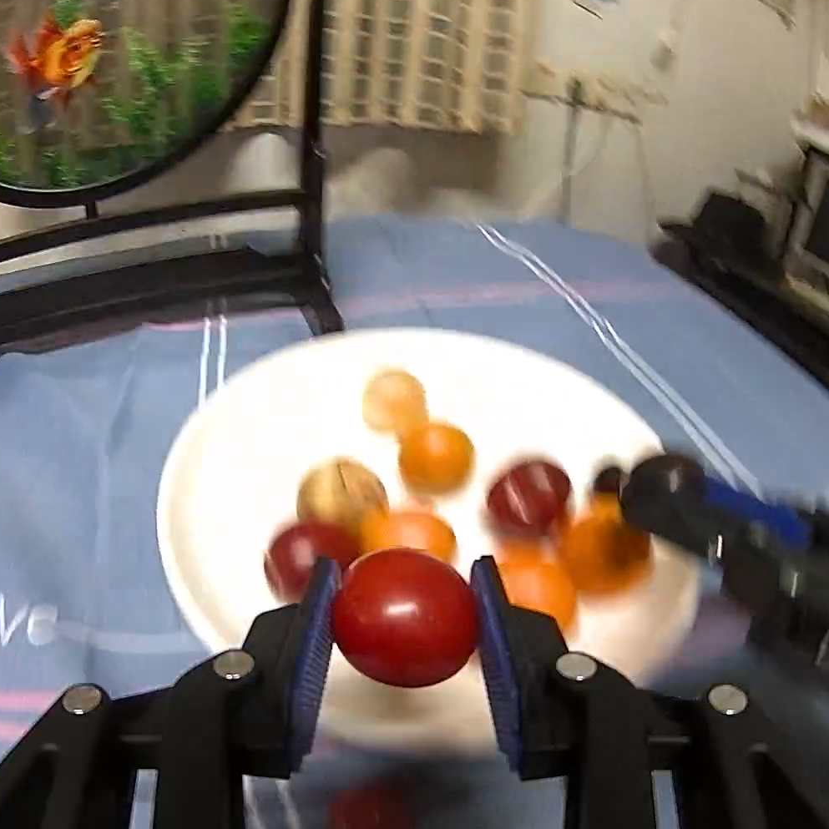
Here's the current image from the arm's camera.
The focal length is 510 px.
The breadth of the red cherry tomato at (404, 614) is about 30 mm.
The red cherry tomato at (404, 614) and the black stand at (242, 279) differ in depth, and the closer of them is the red cherry tomato.
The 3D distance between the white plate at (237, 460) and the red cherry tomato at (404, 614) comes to 179 mm.
